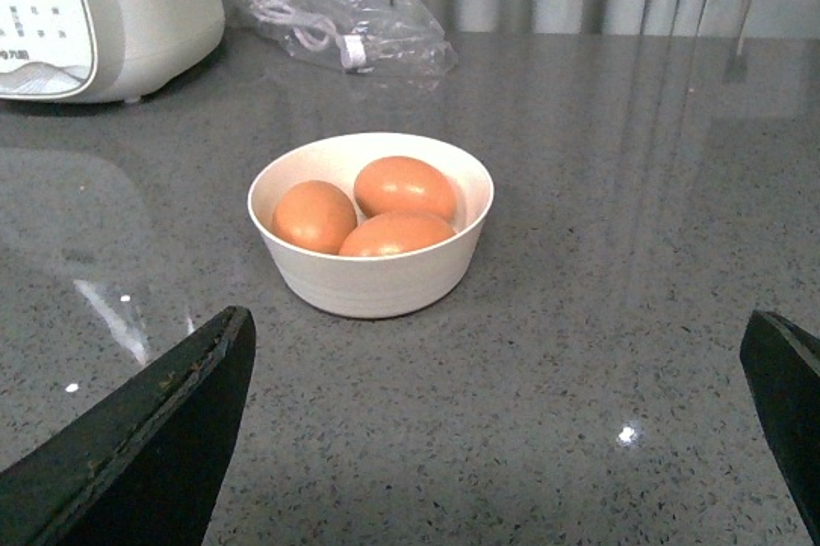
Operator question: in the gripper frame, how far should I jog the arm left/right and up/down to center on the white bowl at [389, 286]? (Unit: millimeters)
Go 30 millimeters left and 98 millimeters down.
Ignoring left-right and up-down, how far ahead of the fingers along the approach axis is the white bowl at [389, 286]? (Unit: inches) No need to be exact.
Approx. 5 inches.
